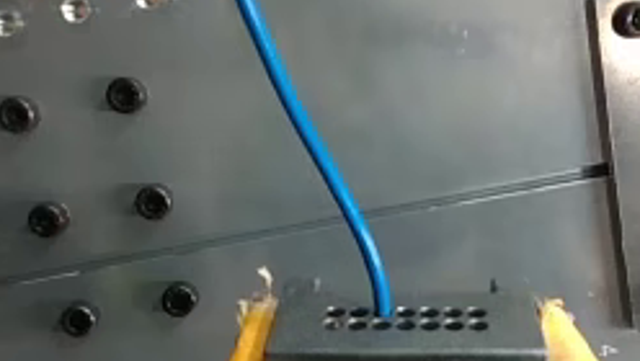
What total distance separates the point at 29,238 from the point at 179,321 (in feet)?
0.159

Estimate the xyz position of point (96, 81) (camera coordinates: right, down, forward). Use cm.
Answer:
(-6.1, -2.7, 22.4)

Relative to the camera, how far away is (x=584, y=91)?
21.5 cm

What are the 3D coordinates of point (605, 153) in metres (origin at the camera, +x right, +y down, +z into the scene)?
(0.082, -0.008, 0.217)

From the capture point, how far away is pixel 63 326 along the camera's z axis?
235mm

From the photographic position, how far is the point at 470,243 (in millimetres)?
225

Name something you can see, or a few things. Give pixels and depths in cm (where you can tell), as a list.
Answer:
- table [463,127]: 21.9 cm
- blue cable [287,99]
- grey connector [406,326]

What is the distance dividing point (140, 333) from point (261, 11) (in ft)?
0.332

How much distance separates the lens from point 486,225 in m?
0.223

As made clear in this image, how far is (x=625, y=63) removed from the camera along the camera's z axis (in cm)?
20.9

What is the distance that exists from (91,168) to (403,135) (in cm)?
8.9

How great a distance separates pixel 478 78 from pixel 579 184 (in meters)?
0.043

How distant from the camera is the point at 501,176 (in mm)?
220

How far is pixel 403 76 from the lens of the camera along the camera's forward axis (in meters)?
0.217

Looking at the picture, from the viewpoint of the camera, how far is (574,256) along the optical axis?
223 mm
